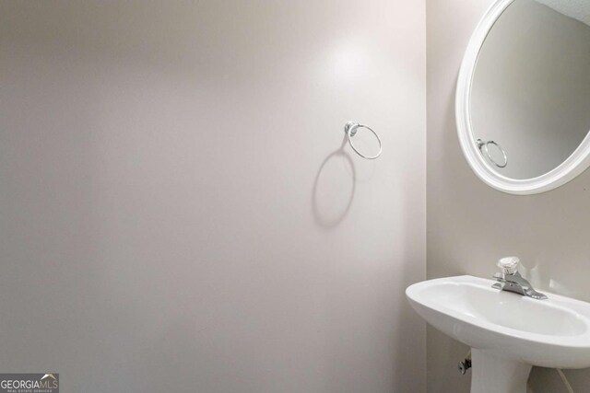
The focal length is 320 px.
<question>How long do you think the towel ring near 353,132 is?</question>
<answer>About 16.0 cm.</answer>
<question>Any idea how far the towel ring near 353,132 is from the chrome faucet near 514,279?</question>
<answer>About 65.8 cm.</answer>
<question>Longest visible extent of the chrome faucet?</question>
<answer>About 16.0 cm.</answer>
